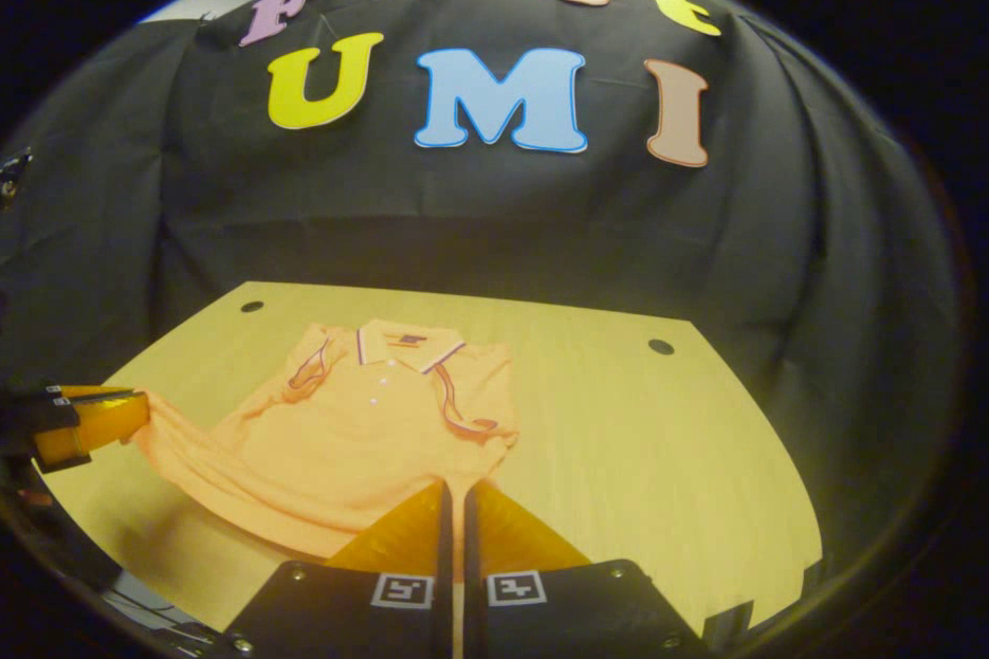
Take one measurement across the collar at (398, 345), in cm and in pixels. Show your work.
Actual size ~ 15.5 cm
Edge pixels: (356, 340), (453, 353)
Apparent size = sqrt((453 - 356)**2 + (353 - 340)**2) = 98 px
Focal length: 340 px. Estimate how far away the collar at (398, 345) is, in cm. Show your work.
Distance from the camera = focal length * actual size / apparent size = 340 * 15.5 / 98 = 53.8 cm
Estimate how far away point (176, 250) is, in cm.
66.4
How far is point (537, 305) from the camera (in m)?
0.667
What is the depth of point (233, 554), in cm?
18.9
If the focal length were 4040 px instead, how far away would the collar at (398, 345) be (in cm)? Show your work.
Distance from the camera = focal length * actual size / apparent size = 4040 * 15.5 / 98 = 639.0 cm
